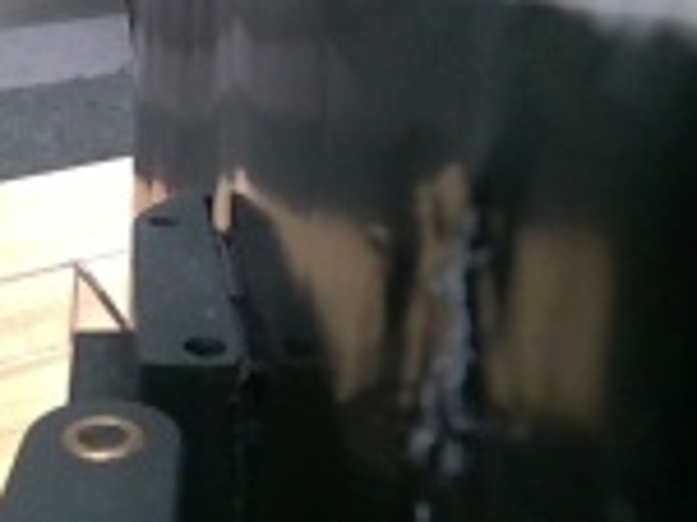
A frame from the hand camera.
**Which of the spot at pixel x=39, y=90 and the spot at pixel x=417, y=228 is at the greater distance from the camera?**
the spot at pixel x=39, y=90

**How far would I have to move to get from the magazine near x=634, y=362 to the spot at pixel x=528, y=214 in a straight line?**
approximately 1.1 centimeters

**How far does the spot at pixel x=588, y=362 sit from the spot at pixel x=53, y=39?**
approximately 186.9 centimeters

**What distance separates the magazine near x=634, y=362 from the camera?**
approximately 5.1 centimeters

